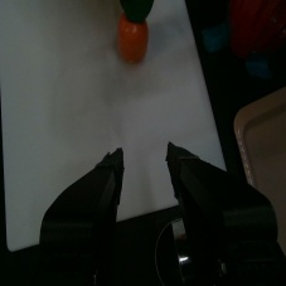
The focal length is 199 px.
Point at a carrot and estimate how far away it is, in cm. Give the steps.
Pixel: (130, 37)
Edge pixels: (117, 38), (147, 38)
Apparent size = 147 - 117 = 30 px
True size: about 3.7 cm
Depth = focal length * true size / apparent size = 199 * 3.7 / 30 = 24.5 cm
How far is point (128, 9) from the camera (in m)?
0.217
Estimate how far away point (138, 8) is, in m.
0.213
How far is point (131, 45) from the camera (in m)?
0.238
